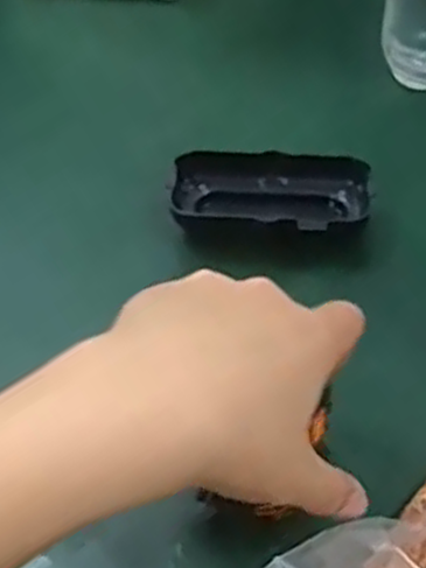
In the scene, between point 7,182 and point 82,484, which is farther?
point 7,182

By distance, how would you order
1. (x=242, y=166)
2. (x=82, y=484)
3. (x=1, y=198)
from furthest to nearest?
(x=1, y=198) > (x=242, y=166) > (x=82, y=484)

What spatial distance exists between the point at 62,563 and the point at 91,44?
425 mm

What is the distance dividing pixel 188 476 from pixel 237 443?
0.018 meters

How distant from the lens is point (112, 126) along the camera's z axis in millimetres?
672

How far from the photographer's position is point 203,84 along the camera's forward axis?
0.671 m

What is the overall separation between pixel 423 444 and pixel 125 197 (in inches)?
13.09

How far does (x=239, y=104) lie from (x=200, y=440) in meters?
0.455

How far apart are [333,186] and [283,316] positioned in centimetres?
21.0

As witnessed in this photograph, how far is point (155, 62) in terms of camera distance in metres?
0.673

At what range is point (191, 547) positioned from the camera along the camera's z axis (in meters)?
0.373

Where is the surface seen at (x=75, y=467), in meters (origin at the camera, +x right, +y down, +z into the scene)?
(-0.036, 0.049, 0.241)

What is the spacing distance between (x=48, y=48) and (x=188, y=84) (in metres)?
0.109

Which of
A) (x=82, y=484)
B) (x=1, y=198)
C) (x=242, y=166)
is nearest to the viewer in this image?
(x=82, y=484)

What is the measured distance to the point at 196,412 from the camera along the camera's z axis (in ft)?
0.827

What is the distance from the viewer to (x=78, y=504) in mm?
244

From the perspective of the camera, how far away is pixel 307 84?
657mm

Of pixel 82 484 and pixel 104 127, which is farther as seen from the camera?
pixel 104 127

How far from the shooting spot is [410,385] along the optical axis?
1.409ft

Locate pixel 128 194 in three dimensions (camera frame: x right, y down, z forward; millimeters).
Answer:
(-62, -67, 664)

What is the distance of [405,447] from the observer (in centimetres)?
41.0

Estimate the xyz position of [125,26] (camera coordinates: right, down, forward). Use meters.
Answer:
(-0.066, -0.196, 0.675)
